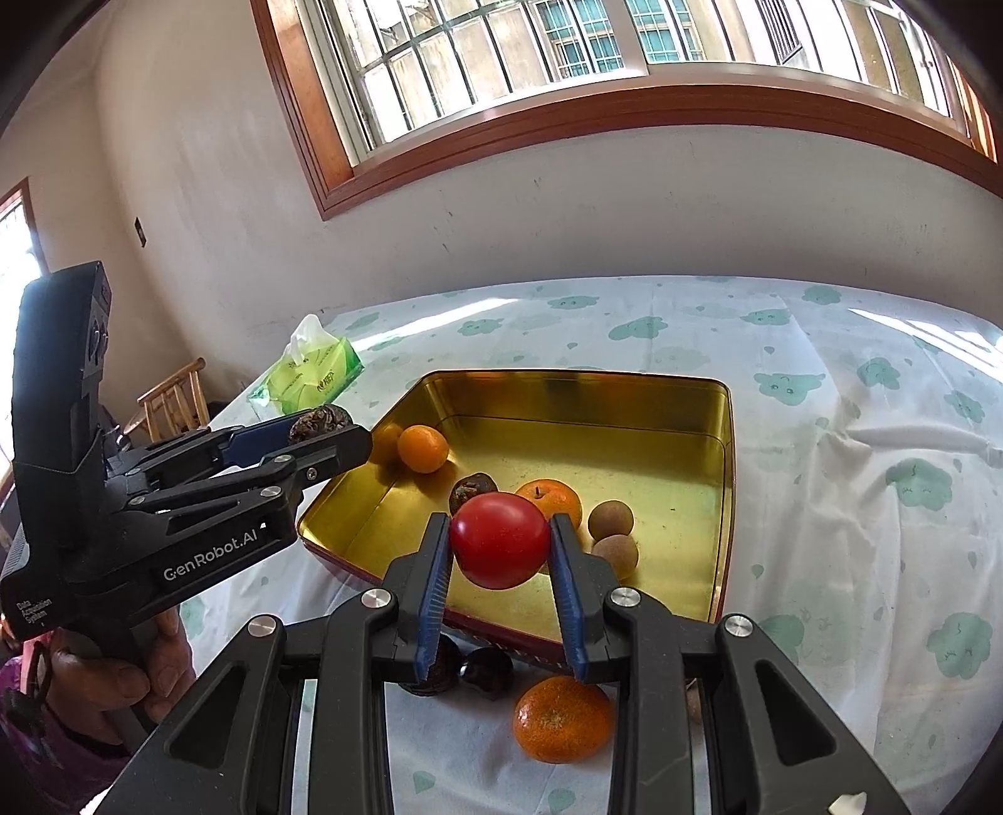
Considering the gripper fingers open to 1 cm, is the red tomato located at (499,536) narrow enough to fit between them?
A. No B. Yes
A. No

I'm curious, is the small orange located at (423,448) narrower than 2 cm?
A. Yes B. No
B. No

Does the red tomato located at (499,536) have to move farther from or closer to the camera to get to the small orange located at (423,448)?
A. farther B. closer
A. farther

